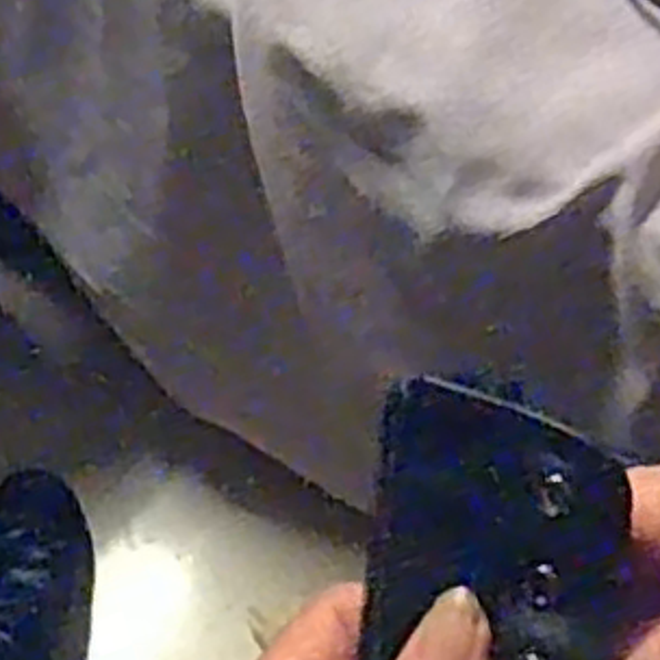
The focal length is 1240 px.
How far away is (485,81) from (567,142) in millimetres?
41

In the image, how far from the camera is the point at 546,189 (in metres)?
0.468

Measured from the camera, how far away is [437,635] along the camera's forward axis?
28.1 cm

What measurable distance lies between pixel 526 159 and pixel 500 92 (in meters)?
0.029

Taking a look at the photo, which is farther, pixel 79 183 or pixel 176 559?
pixel 176 559

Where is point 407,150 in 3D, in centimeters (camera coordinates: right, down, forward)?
(3.1, -7.2, 49.4)

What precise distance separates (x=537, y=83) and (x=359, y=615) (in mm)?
248

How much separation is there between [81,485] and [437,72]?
508mm

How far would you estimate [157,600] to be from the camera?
2.877 ft

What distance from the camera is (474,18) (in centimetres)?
48.4

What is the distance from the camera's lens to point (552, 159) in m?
0.464

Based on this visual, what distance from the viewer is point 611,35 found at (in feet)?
1.545

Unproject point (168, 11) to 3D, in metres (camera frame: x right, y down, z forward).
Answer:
(-0.071, -0.139, 0.531)

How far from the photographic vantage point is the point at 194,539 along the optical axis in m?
0.893

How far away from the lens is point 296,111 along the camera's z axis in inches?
20.54

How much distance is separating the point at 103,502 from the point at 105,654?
102 mm

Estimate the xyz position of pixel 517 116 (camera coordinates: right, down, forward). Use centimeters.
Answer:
(7.1, -8.1, 46.9)

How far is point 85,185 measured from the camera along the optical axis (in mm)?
686

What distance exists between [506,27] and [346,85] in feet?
0.222
